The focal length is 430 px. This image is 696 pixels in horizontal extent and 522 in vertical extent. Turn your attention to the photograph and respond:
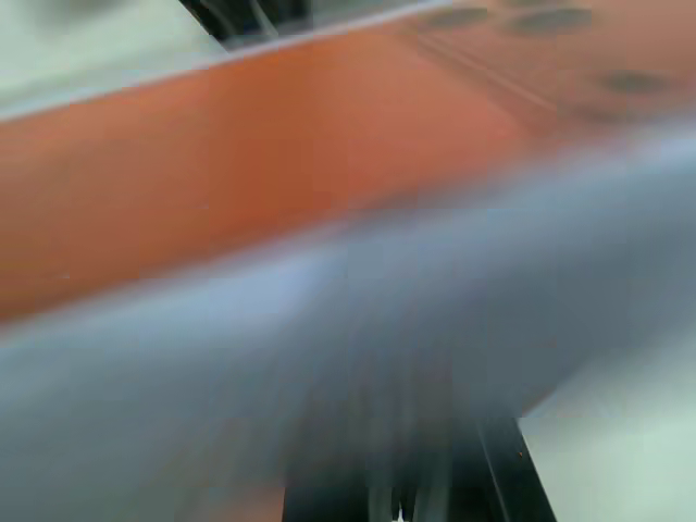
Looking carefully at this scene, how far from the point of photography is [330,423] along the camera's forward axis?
0.06m

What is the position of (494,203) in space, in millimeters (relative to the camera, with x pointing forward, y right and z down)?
(105, 37, -14)

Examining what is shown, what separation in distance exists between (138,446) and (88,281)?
4.0cm

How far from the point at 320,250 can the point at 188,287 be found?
0.077 ft

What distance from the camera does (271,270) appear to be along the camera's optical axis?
70 millimetres

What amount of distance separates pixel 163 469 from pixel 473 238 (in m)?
0.07

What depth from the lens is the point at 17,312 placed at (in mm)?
94

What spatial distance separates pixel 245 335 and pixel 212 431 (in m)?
0.01

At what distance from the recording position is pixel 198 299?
69 millimetres

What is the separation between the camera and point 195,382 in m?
0.07

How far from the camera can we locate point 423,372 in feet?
0.31

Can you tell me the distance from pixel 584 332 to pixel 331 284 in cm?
4.5

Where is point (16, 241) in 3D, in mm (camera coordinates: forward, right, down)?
(85, -65, -4)

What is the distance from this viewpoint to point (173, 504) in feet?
0.20

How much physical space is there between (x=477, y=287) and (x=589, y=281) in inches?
0.80

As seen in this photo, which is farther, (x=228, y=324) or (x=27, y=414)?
(x=27, y=414)

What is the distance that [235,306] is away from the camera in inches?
2.66

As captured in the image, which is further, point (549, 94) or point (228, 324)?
point (549, 94)

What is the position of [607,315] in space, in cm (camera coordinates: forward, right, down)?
(7.6, 4.7, 1.0)

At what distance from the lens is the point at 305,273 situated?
71mm

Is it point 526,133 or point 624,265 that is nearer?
point 624,265
